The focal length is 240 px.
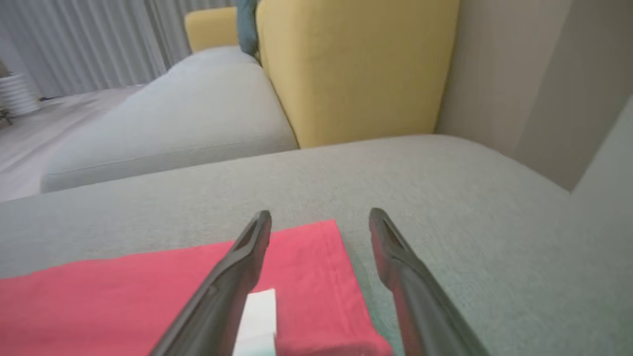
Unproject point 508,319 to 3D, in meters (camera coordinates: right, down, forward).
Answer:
(0.126, 0.080, 0.156)

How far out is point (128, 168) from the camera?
0.489 metres

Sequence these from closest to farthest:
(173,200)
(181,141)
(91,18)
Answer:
(173,200) < (181,141) < (91,18)

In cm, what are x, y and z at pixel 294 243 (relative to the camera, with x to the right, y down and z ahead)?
(-1.7, 3.5, 19.2)

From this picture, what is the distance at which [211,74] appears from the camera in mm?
1036

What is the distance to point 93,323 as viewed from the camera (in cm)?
14.7

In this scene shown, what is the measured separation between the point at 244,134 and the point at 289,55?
19.2 cm

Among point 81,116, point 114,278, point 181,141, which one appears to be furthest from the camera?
point 81,116

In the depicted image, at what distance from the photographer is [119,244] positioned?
0.219 m

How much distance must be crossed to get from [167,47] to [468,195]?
3811 mm

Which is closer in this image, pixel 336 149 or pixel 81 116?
pixel 336 149

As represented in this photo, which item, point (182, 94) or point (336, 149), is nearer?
point (336, 149)

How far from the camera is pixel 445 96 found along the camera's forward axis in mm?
522

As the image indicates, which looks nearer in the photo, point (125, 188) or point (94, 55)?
point (125, 188)

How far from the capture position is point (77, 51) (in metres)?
2.699

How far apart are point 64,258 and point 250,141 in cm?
38.2

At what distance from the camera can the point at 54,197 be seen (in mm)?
313

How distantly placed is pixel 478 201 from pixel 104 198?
434mm

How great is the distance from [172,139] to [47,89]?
13.067 ft

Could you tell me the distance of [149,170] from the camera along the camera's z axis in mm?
497

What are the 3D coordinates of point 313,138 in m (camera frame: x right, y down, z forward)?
(-0.007, -0.128, 0.526)

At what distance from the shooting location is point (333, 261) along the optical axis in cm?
17.4

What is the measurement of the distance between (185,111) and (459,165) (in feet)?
2.001
